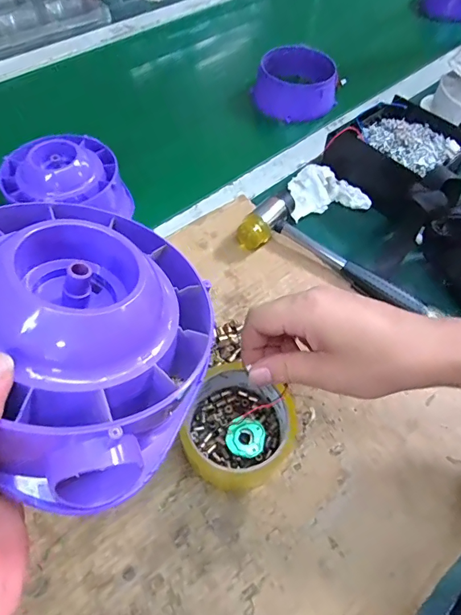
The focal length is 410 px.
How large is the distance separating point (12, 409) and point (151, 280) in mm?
82

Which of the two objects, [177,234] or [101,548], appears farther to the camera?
[177,234]

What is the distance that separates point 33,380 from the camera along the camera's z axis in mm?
154

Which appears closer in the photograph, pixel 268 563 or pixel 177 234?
pixel 268 563

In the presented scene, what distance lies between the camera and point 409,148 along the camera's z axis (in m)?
0.491

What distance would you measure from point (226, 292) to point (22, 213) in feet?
0.812

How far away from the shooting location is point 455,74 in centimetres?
58.7

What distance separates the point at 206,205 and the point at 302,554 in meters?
0.379

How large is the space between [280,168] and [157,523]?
0.445 meters

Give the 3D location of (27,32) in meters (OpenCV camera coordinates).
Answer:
(-0.343, -0.466, 0.701)

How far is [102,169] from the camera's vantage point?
0.480m

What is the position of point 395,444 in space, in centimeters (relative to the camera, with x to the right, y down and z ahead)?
(14.2, 11.8, 35.7)

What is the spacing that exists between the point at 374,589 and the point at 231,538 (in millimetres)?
107

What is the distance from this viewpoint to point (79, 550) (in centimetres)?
30.4

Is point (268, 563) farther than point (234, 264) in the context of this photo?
No

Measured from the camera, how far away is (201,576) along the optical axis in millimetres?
299

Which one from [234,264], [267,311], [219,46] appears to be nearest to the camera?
[267,311]

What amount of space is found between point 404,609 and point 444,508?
80 millimetres

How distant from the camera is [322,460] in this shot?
13.66 inches

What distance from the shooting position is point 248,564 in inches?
12.02

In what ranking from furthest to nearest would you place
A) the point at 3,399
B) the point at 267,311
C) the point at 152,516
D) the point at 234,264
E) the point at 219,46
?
the point at 219,46
the point at 234,264
the point at 152,516
the point at 267,311
the point at 3,399

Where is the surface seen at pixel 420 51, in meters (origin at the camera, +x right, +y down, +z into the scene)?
(0.423, -0.570, 0.922)

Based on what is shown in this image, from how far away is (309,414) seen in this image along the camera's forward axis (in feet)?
1.202
